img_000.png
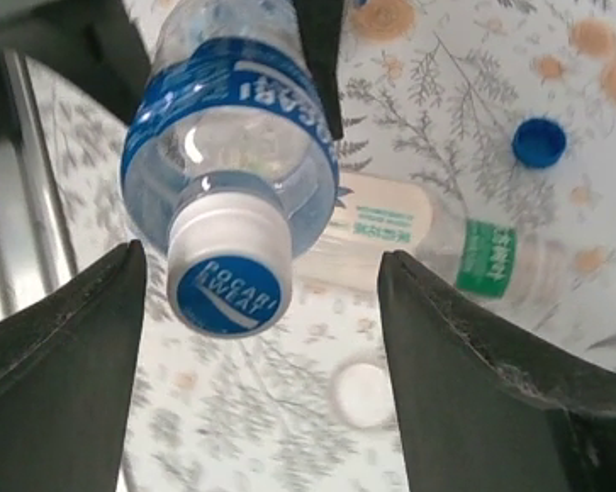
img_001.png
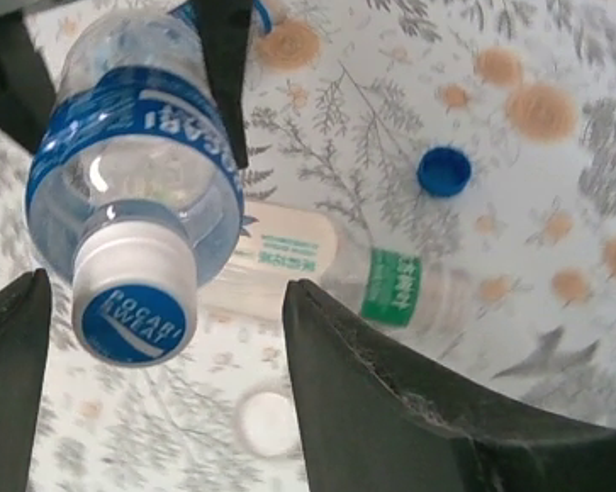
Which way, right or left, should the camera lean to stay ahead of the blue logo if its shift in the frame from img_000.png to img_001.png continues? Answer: left
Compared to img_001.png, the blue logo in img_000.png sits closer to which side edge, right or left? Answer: right
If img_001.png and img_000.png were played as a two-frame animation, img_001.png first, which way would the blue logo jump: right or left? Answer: right
